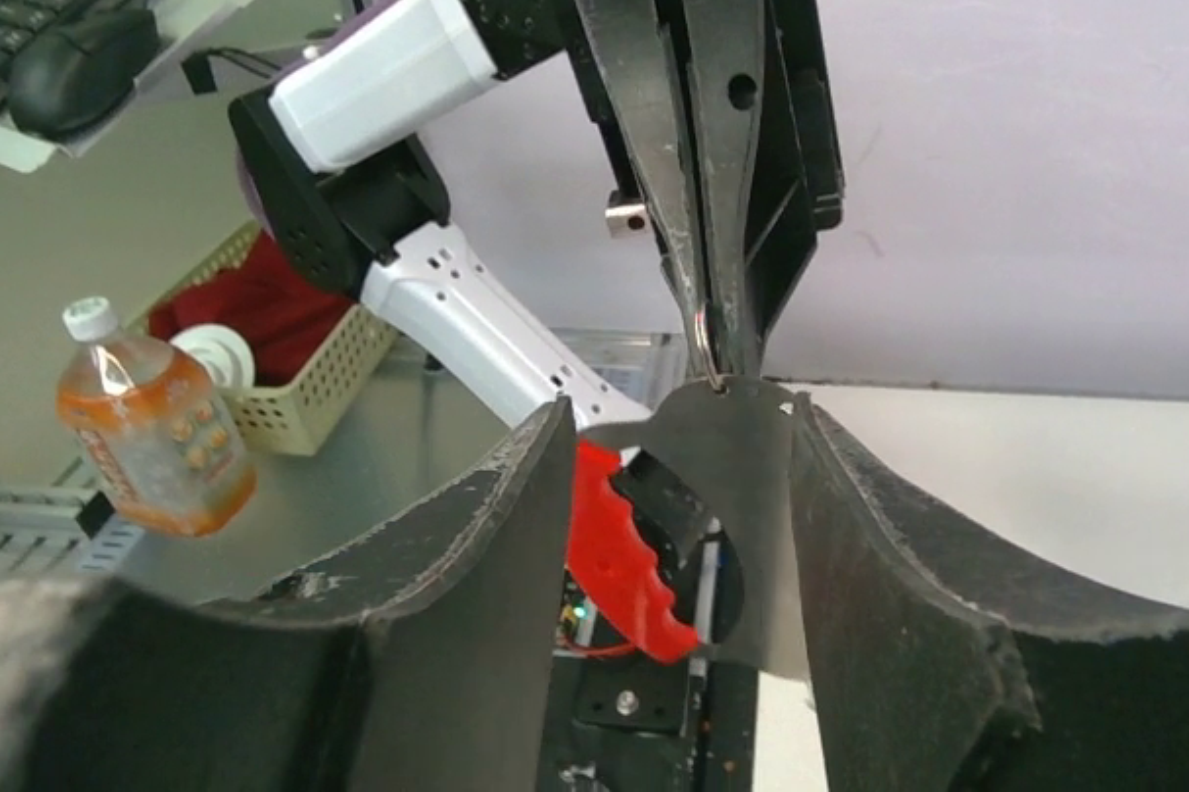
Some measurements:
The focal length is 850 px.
Out of the drink bottle and the dark flat tag, the one further from the camera is the drink bottle.
In the real world, the longest dimension of the drink bottle is about 199 millimeters.
